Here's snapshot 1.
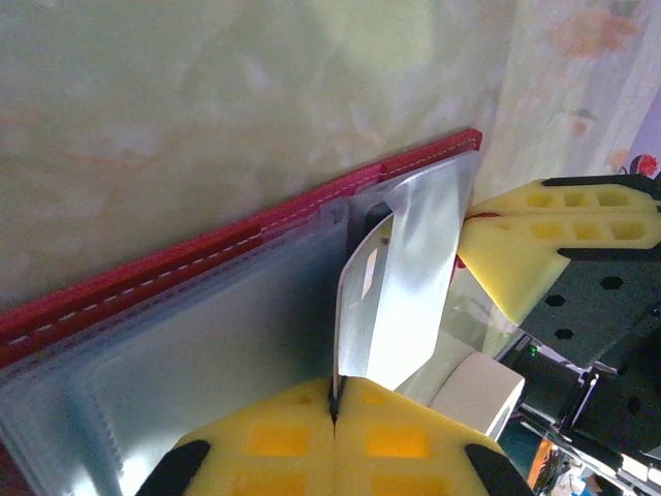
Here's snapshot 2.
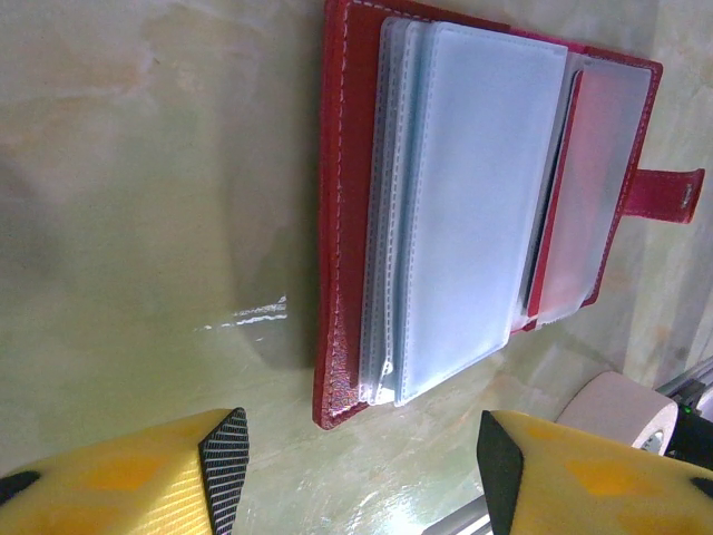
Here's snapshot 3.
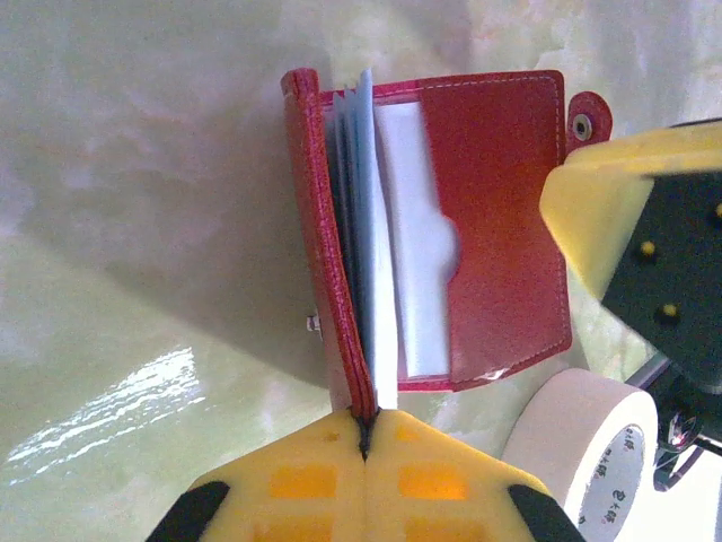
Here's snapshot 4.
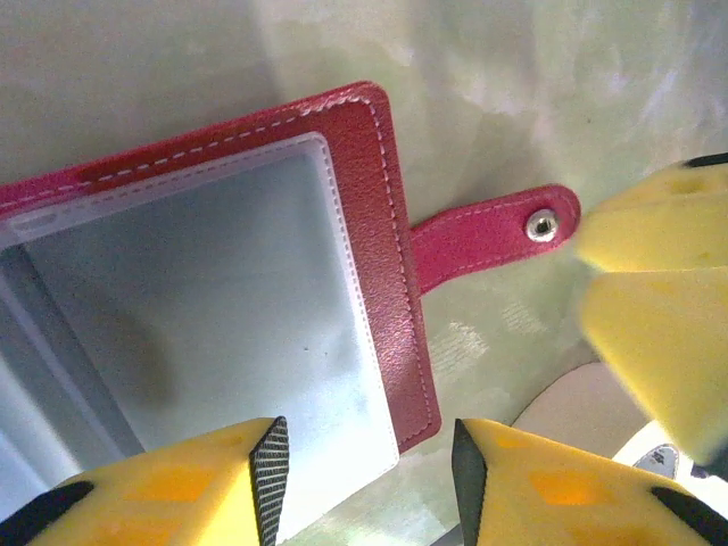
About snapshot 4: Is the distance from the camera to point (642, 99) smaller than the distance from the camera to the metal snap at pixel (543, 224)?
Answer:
no
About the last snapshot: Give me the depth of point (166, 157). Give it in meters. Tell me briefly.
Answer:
It's roughly 0.076 metres from the lens.
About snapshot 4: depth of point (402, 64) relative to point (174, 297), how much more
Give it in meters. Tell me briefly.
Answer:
by 0.020 metres
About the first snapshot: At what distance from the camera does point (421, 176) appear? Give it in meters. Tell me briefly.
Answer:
It's 0.116 metres away.
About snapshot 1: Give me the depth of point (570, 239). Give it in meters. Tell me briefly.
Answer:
Its depth is about 0.135 metres.
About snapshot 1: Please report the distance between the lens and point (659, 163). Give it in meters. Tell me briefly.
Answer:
About 0.604 metres.
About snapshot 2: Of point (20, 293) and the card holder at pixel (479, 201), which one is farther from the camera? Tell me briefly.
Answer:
The card holder at pixel (479, 201) is the farther one.
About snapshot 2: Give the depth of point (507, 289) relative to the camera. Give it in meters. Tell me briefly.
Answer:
I'd say 0.140 metres.
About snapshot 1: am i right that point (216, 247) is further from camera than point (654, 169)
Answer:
no
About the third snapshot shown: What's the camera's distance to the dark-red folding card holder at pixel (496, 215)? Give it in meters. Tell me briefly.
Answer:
Around 0.135 metres.
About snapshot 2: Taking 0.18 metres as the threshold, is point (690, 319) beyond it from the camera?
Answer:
yes
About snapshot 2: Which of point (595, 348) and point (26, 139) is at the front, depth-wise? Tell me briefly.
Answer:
Going with point (26, 139).
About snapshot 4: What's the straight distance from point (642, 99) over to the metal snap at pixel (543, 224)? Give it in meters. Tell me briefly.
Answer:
Approximately 0.074 metres.
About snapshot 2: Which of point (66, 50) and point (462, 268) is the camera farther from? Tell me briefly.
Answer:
Point (462, 268), I'd say.
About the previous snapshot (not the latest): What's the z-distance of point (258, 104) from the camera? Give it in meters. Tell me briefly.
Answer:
Close to 0.119 metres.
